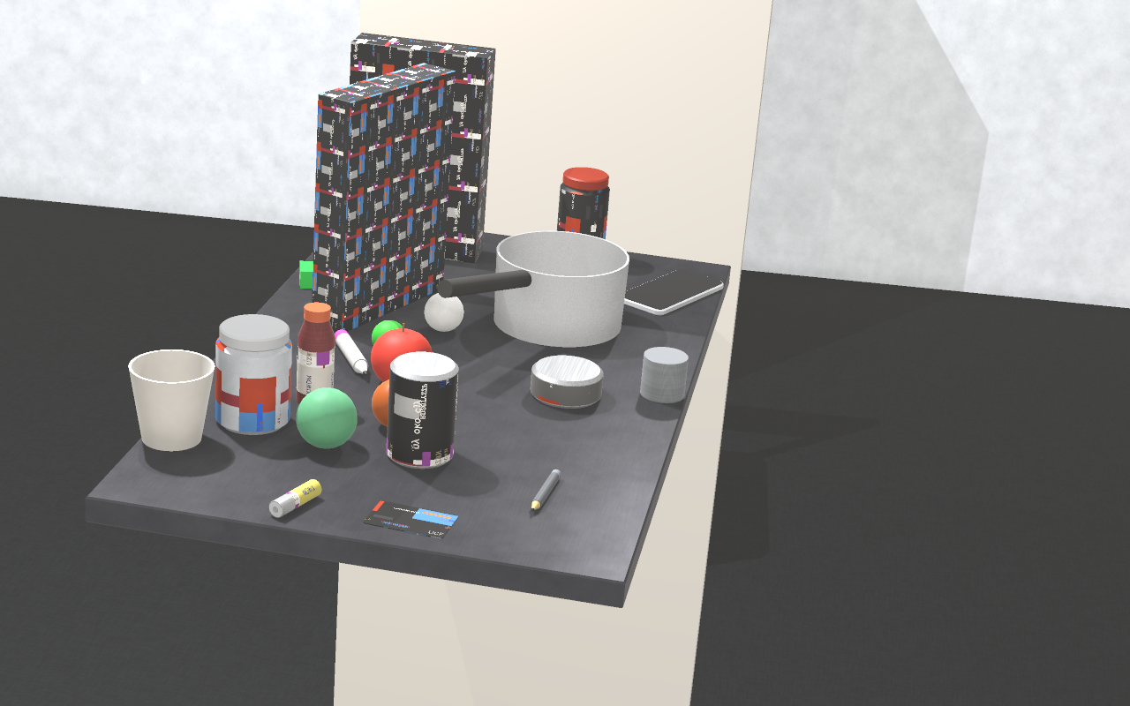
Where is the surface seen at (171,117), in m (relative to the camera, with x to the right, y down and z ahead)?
(-1.078, -0.645, 5.543)

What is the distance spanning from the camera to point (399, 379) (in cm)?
215.5

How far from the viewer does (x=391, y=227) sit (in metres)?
2.550

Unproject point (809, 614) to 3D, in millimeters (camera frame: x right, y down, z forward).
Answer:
(466, 498, 3844)

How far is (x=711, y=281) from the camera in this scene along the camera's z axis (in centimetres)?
277.2

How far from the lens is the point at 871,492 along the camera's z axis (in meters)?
4.351

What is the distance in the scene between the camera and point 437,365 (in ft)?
7.138

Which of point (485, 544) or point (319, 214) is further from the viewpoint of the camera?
point (319, 214)

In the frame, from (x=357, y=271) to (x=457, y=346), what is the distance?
0.511 feet

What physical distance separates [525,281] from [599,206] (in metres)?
0.317

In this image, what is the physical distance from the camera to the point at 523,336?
254.5 cm

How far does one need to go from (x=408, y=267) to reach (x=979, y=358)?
280.1cm

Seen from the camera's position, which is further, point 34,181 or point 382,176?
point 34,181

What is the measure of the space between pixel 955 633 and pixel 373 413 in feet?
6.171

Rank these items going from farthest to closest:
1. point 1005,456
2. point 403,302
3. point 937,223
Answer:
1. point 937,223
2. point 1005,456
3. point 403,302

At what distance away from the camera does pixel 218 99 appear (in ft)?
18.086

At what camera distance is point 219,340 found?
7.293 ft
